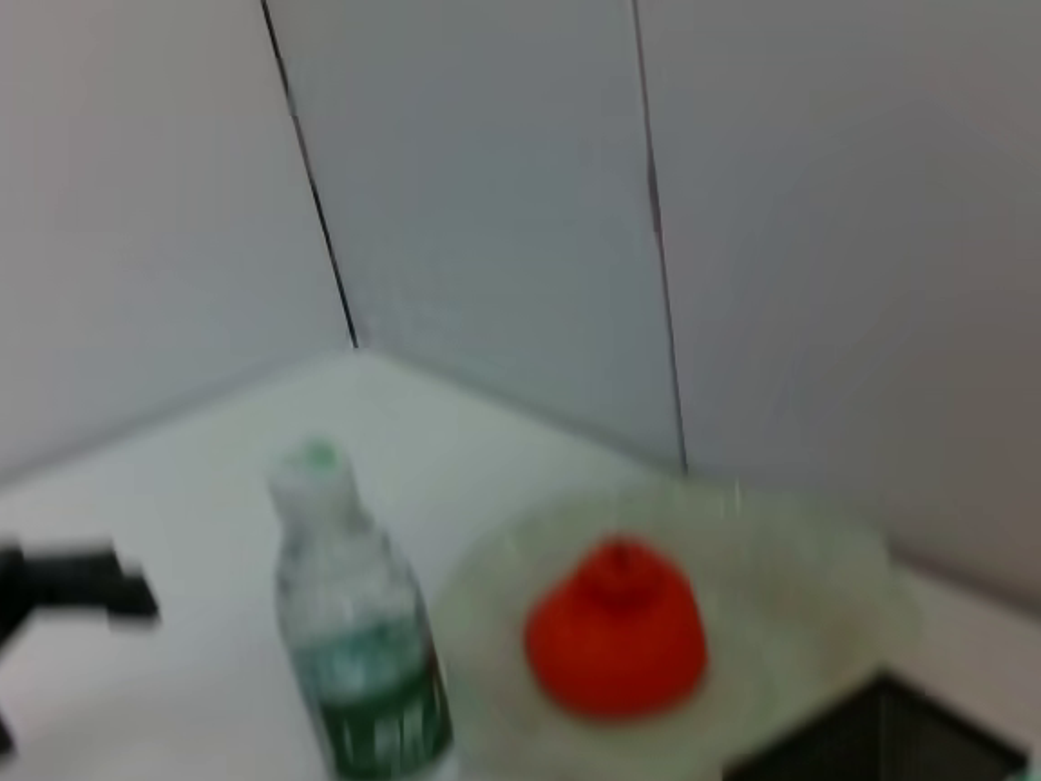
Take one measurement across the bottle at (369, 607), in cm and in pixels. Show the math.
True size ~ 5.6 cm
Endpoints: (281, 630), (420, 595)
Apparent size = sqrt((420 - 281)**2 + (630 - 595)**2) = 143 px
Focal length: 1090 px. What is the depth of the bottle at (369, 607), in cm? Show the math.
Depth = focal length * true size / apparent size = 1090 * 5.6 / 143 = 42.7 cm
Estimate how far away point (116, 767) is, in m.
0.54
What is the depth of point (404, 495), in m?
0.73
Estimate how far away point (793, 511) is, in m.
0.55
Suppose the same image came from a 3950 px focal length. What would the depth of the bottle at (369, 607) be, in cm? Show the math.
Depth = focal length * true size / apparent size = 3950 * 5.6 / 143 = 154.7 cm
